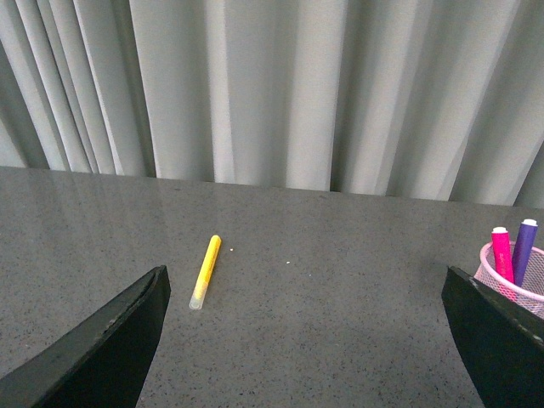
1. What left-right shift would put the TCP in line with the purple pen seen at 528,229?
right 273 mm
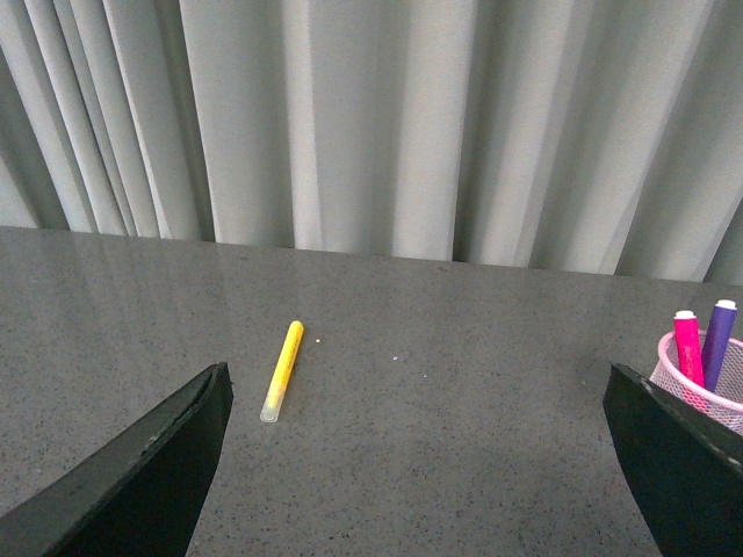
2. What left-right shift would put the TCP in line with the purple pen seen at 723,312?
right 274 mm
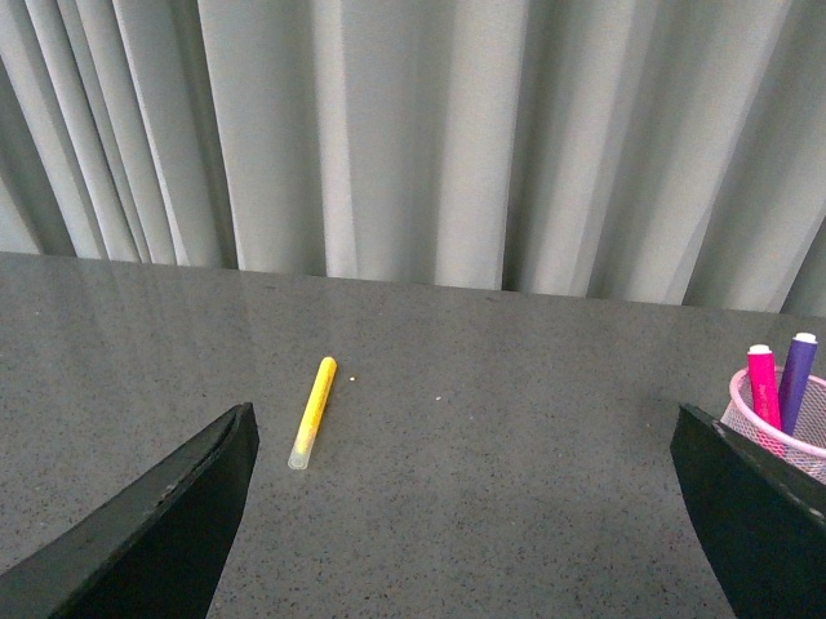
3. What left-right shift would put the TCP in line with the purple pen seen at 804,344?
right 276 mm
